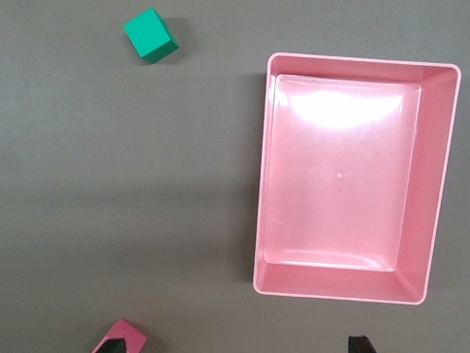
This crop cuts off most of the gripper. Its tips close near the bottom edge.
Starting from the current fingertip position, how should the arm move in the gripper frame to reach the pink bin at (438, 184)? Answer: 25.0 centimeters to the right, 4.9 centimeters up, 34.5 centimeters forward
